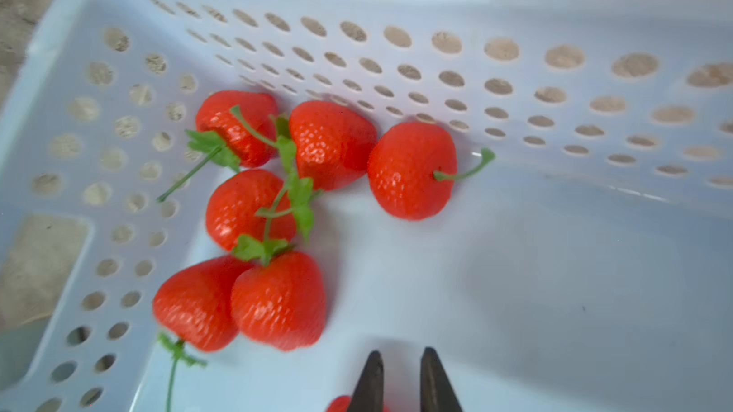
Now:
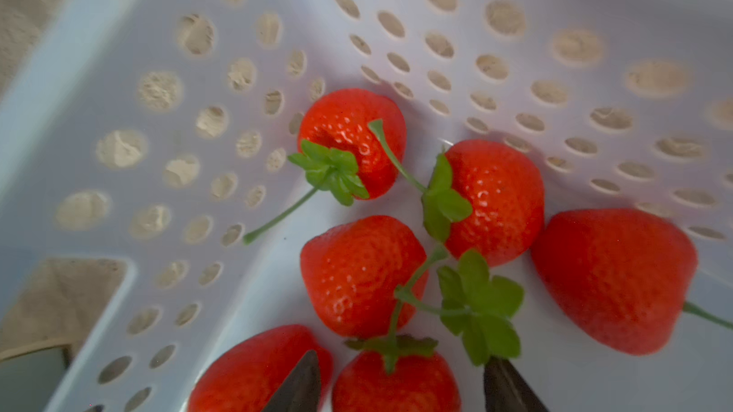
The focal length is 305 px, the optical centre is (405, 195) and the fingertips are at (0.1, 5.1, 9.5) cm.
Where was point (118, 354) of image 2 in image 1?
[94, 290]
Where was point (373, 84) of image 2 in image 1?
[251, 86]
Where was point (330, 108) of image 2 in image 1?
[209, 107]
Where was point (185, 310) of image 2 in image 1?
[142, 264]
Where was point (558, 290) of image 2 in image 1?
[374, 191]
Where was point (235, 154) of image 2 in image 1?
[154, 149]
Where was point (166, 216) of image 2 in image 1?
[109, 192]
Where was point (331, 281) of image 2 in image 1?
[218, 217]
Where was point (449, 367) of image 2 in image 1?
[309, 258]
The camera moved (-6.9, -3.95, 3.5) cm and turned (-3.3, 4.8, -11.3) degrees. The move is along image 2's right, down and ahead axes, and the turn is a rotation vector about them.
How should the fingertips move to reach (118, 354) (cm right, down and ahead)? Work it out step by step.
Match in image 1: (94, 290)
Lens distortion: small
Corrected for the turn = (94, 290) rotated by (3.3, -4.8, 11.3) degrees = (28, 209)
Shift in y = 209 - 354 = -145 px
Pixels from centre = 209 - 195 = 14 px
Depth = (focal length * move down - pixels from centre * move ahead) / shift = (305 * (-3.95) - 14 * 3.5) / (-145) = (-1204.75 - 49) / (-145) = -1253.75 / (-145) = 8.6 cm
Right of the camera ~ -8.1 cm
Down from the camera ~ 4.2 cm
From the fingertips = (right, down, depth) - fingertips = (-8.1, 4.2, 8.6) - (0.1, 5.1, 9.5) = (-8.2, -0.9, -0.9) cm
Would closing now pinch that exact spot? no
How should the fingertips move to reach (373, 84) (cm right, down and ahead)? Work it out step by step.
Match in image 1: (251, 86)
Lens distortion: small
Corrected for the turn = (251, 86) rotated by (3.3, -4.8, 11.3) degrees = (241, 27)
Shift in x = 241 - 373 = -132 px
Pixels from centre = 241 - 405 = -164 px
Depth = (focal length * move right - pixels from centre * move ahead) / shift = (305 * (-6.9) - (-164) * 3.5) / (-132) = (-2104.5 - (-574)) / (-132) = -1530.5 / (-132) = 11.6 cm
Right of the camera ~ -1.2 cm
Down from the camera ~ -3.9 cm
From the fingertips = (right, down, depth) - fingertips = (-1.2, -3.9, 11.6) - (0.1, 5.1, 9.5) = (-1.3, -9.0, 2.1) cm
Would closing now pinch that exact spot? no
